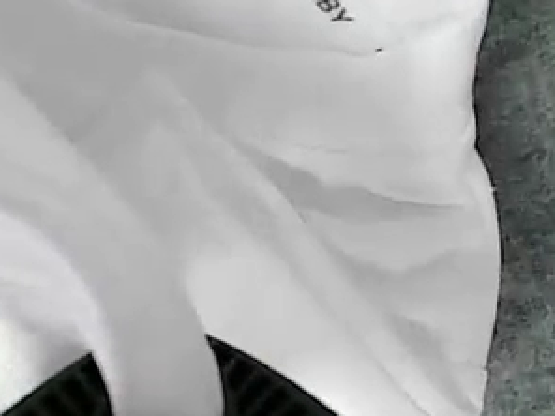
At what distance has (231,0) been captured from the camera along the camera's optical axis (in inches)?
6.09

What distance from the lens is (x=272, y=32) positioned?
157mm

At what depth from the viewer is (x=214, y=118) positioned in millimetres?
160

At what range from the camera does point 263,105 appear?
160 mm

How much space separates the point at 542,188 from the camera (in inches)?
7.09

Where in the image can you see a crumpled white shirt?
[192,137]

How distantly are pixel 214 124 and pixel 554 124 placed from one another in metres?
0.068

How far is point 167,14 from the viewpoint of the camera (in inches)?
6.10

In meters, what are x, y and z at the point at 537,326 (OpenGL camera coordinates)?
(0.056, -0.026, -0.191)

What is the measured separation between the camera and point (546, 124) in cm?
17.5

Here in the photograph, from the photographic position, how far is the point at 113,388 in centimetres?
11.3

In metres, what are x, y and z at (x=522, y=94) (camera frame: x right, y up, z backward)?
(0.048, 0.022, -0.173)
